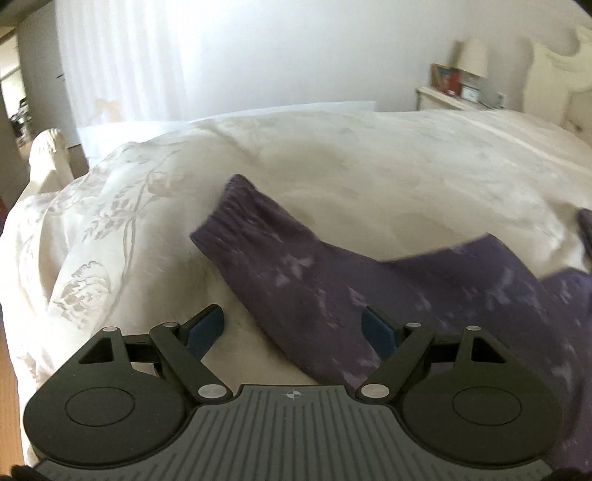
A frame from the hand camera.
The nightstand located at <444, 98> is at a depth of 113.4 cm.
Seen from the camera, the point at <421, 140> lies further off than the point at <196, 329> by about 31.1 cm.
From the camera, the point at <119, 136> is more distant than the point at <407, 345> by 107.6 cm.
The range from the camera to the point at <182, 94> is 106.9 cm.
